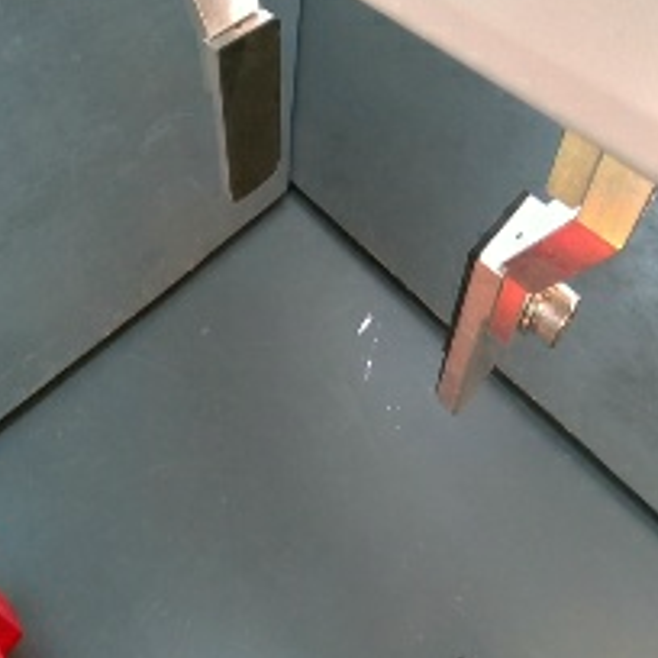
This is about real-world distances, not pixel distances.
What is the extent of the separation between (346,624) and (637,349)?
0.691 feet

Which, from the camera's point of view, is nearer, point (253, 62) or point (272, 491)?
point (253, 62)

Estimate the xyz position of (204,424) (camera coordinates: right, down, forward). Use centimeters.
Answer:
(-8.2, 4.8, 33.1)

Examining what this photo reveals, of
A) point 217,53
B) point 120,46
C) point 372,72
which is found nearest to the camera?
point 217,53

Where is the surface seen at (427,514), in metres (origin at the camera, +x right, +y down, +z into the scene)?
(0.060, 0.085, 0.306)

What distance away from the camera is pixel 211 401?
1.115 ft

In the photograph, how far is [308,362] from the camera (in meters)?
0.36

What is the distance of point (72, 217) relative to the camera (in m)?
0.34

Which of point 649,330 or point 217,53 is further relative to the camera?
point 649,330

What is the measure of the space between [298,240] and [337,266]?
39mm

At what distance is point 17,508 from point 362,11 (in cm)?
35.6

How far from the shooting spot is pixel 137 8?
36.9 cm

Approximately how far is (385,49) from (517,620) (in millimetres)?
304

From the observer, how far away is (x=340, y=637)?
26.8 centimetres

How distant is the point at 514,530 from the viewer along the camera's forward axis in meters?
0.30

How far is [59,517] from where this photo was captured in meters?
0.29

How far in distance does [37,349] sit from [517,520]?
1.052ft

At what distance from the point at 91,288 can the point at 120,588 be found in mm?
158

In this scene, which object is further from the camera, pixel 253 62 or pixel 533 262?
pixel 253 62

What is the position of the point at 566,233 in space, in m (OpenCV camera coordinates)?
(0.046, -0.014, 0.100)

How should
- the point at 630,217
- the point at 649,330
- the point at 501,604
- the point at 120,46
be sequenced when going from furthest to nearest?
the point at 120,46 → the point at 649,330 → the point at 501,604 → the point at 630,217

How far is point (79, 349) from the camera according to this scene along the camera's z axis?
345mm

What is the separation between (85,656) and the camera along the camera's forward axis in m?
0.26
